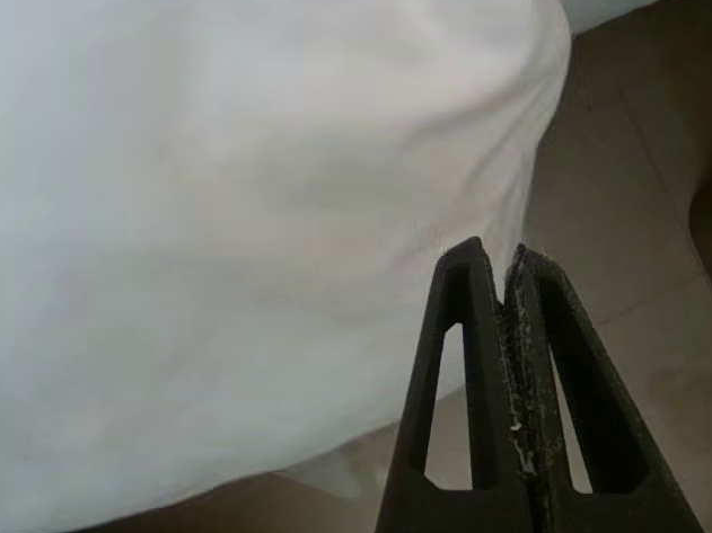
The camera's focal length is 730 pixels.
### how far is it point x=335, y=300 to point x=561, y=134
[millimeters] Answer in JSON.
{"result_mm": 581}

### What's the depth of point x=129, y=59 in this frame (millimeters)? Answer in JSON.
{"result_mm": 161}

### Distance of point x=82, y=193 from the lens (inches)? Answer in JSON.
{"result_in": 6.9}

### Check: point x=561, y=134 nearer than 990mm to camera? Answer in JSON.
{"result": true}

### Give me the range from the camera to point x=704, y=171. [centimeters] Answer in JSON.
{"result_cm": 73.4}

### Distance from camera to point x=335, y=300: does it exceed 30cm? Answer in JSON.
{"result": false}

